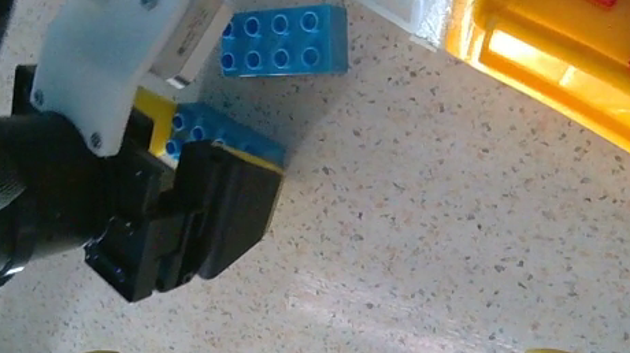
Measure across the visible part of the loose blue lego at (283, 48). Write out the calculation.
True size ≈ 3.2 cm
Edge pixels: (281, 8), (285, 76)
Apparent size = √((285 − 281)² + (76 − 8)²) = 68 px
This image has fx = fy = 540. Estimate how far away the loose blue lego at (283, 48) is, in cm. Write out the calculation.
Distance from the camera = focal length × true size ÷ apparent size = 540 × 3.2 ÷ 68 = 25.4 cm
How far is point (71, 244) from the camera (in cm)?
20.7
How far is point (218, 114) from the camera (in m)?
0.30
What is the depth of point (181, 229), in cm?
22.0
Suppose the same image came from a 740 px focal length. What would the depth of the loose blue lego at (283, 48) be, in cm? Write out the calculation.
Distance from the camera = focal length × true size ÷ apparent size = 740 × 3.2 ÷ 68 = 34.8 cm
